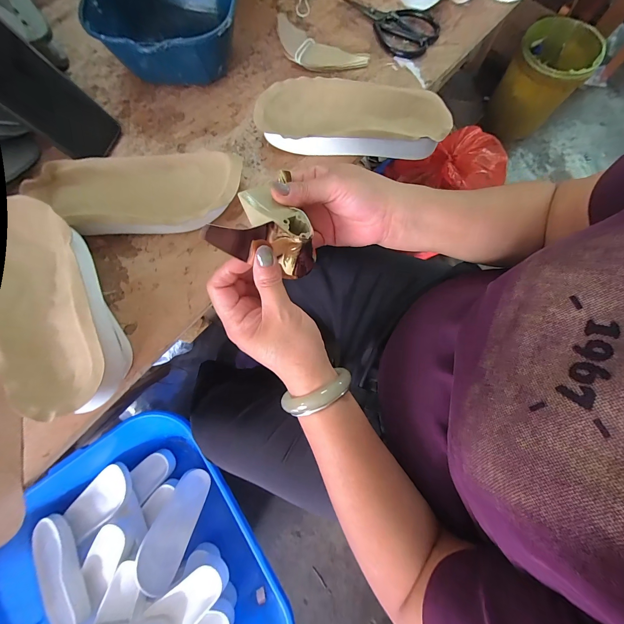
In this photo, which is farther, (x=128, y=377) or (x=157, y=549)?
(x=157, y=549)

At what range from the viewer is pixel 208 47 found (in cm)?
34.4

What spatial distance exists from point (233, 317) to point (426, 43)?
513 millimetres

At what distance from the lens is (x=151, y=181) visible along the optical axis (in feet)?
1.095

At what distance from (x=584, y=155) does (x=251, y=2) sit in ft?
4.926

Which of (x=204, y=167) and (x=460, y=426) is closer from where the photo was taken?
(x=460, y=426)

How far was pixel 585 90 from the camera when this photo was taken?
4.184 feet

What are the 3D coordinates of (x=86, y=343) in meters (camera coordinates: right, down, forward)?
(-0.193, 0.027, 0.241)

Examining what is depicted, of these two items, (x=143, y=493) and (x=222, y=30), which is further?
(x=143, y=493)

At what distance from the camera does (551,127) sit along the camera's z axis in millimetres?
1254

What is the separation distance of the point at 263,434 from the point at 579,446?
406 millimetres

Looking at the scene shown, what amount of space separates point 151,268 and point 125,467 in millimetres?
643

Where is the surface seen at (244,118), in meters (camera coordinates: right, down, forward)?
(-0.094, -0.272, 0.397)

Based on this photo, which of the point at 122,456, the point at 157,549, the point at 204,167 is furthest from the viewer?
the point at 122,456

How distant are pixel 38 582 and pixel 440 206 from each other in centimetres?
109.3

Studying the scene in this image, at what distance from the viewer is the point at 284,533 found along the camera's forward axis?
87.8cm

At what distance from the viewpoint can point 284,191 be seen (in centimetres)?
24.2

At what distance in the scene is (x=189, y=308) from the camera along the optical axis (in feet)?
1.070

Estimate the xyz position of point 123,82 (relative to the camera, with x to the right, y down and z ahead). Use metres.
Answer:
(-0.276, -0.336, 0.412)

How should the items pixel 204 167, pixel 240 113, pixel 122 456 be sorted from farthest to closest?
pixel 122 456 > pixel 240 113 > pixel 204 167

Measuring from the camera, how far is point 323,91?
374 mm

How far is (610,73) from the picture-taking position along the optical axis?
4.231 feet

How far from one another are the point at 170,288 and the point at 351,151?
0.289 meters
